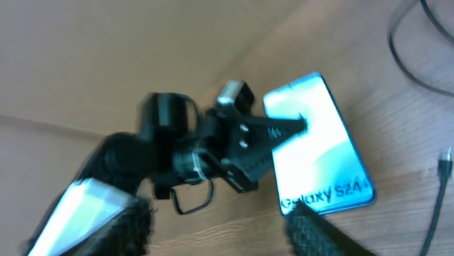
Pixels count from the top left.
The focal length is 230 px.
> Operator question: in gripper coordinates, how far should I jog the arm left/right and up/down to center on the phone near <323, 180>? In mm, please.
84 mm right, 51 mm down.
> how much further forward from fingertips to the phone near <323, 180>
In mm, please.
87 mm forward.
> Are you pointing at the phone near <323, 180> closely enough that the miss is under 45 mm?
Nope.
